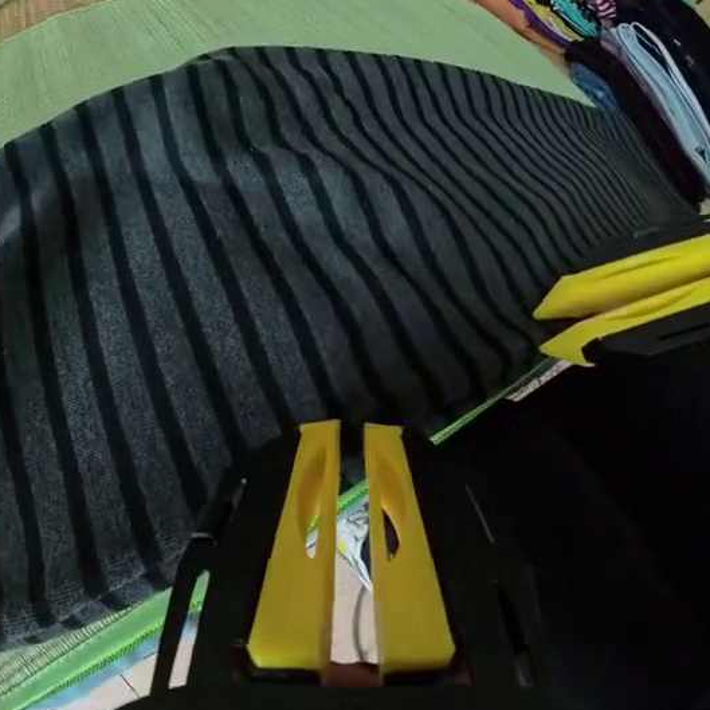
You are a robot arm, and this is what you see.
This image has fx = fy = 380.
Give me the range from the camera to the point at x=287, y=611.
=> 6.0 cm
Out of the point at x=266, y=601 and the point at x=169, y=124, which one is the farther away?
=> the point at x=169, y=124
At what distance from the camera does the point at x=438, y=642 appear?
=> 5.4 cm
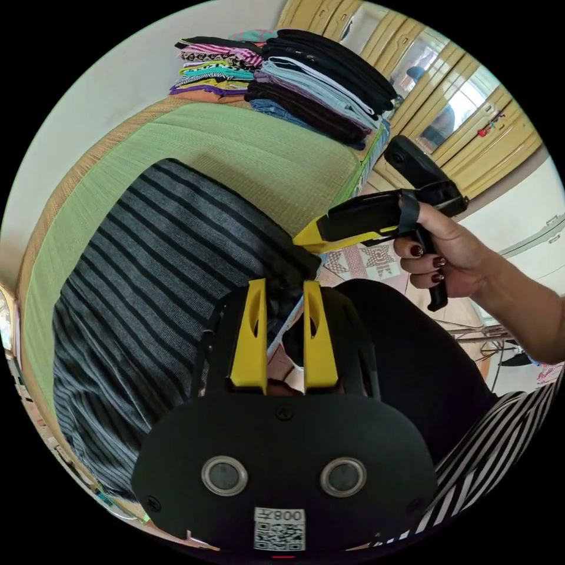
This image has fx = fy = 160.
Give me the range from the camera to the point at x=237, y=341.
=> 7.8 cm
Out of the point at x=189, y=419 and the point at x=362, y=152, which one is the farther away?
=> the point at x=362, y=152
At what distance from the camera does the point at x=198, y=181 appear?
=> 16.4 cm
